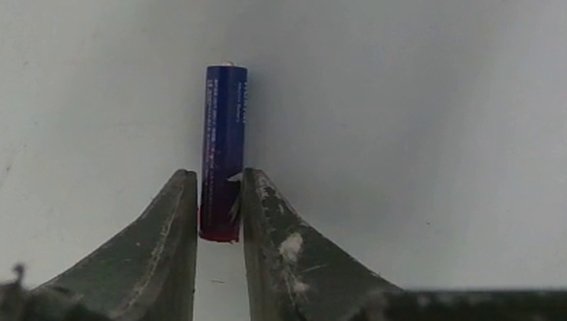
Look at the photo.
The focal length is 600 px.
Question: Quick one: pixel (37,25) or pixel (332,34), which is farther out from the camera?
Answer: pixel (37,25)

